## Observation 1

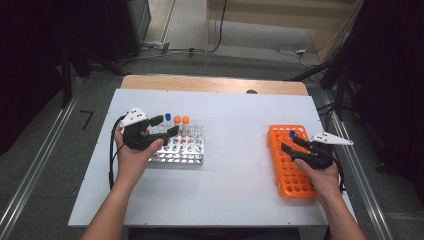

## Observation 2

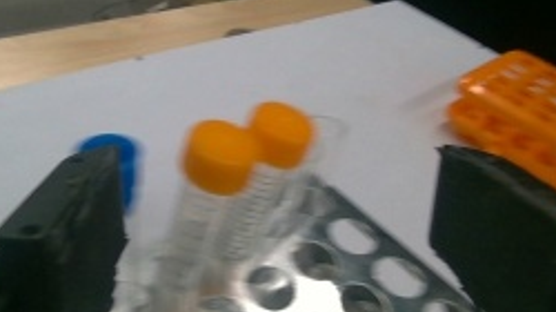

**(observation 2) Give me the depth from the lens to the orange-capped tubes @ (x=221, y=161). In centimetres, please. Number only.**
13

